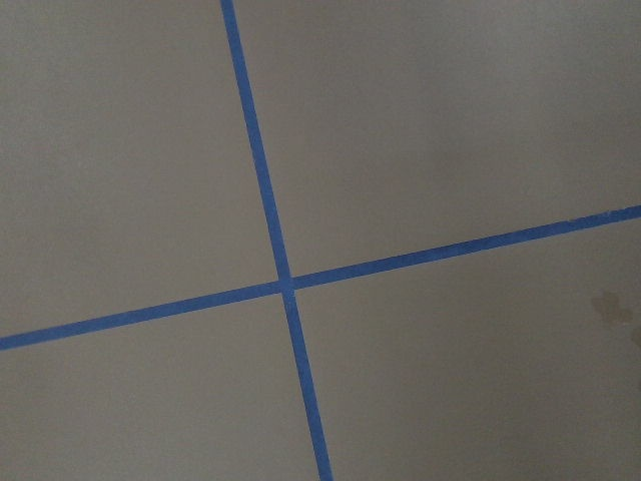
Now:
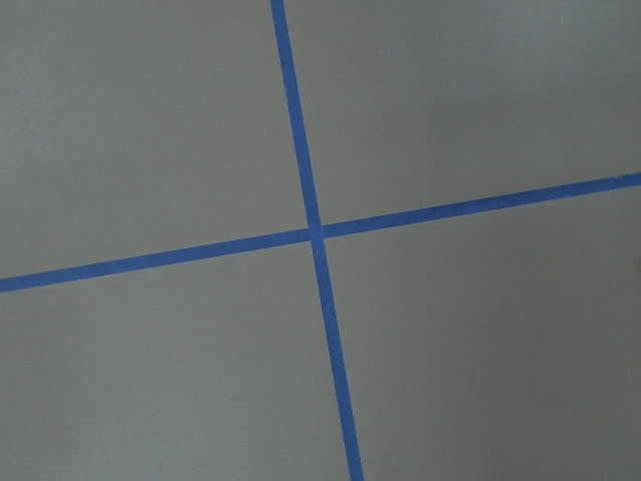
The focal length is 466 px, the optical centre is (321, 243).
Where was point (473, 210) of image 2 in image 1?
[434, 258]
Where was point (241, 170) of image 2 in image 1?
[214, 228]
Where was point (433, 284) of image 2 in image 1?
[399, 329]
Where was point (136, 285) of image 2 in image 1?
[116, 341]
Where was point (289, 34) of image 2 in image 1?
[255, 99]
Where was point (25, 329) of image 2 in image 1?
[11, 388]
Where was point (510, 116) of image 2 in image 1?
[465, 168]
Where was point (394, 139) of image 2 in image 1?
[356, 194]
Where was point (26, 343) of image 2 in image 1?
[12, 401]
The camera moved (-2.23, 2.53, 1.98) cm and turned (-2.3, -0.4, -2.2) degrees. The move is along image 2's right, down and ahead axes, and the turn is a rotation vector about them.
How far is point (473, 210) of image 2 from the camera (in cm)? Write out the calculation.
Same point in image 1: (434, 258)
Lens distortion: small
With the camera's turn undone = (434, 258) rotated by (2.3, 0.4, 2.2) degrees = (437, 244)
Parallax in x = 437 − 473 = -36 px
Pixels from centre = 437 − 321 = 116 px
Depth = (focal length × move right − pixels from centre × move ahead) / parallax = (466 × (-2.23) − 116 × 1.98) / (-36) = (-1039.18 − 229.68) / (-36) = -1268.86 / (-36) = 35.2 cm
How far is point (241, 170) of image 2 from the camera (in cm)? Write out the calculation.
Same point in image 1: (214, 228)
Lens distortion: small
With the camera's turn undone = (214, 228) rotated by (2.3, 0.4, 2.2) degrees = (218, 205)
Parallax in y = 205 − 170 = 35 px
Pixels from centre = 205 − 243 = -38 px
Depth = (focal length × move down − pixels from centre × move ahead) / parallax = (466 × 2.53 − (-38) × 1.98) / 35 = (1178.98 − (-75.24)) / 35 = 1254.22 / 35 = 35.8 cm
